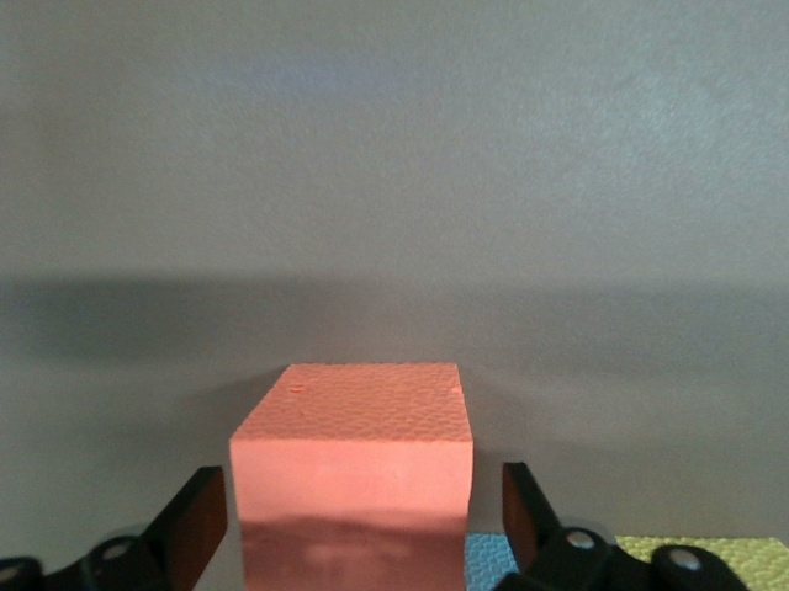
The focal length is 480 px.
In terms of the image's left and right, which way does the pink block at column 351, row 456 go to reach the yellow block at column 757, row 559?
right
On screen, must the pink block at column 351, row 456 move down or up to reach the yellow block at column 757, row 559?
down
